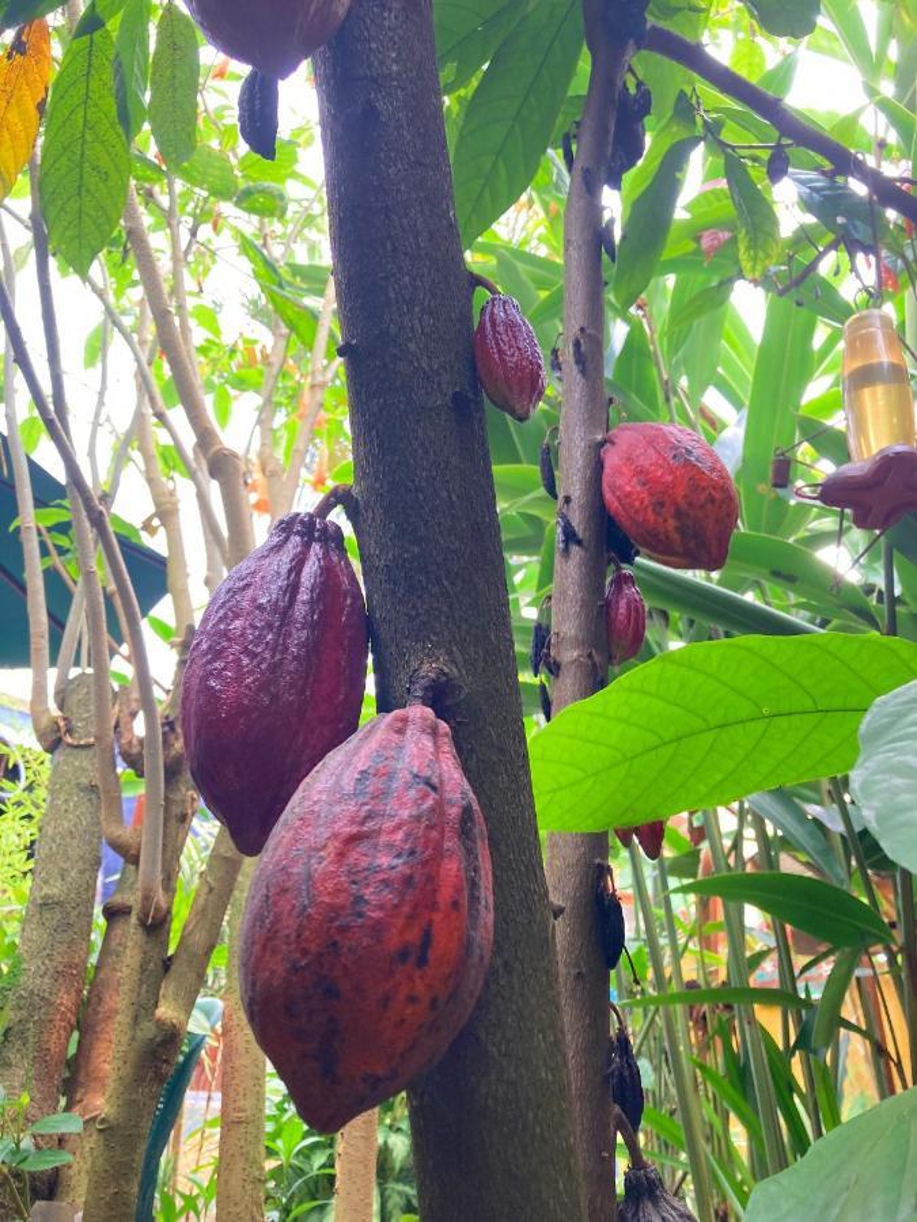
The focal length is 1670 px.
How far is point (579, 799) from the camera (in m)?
0.979
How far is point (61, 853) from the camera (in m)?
2.129
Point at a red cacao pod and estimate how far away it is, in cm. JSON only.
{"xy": [370, 918], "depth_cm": 68.6}
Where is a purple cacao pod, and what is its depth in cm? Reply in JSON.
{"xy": [275, 674], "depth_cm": 78.3}
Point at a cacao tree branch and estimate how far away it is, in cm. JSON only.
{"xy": [192, 390], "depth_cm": 181.6}
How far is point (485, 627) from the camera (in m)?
0.778
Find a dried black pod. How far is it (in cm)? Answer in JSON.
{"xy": [609, 915], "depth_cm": 86.9}
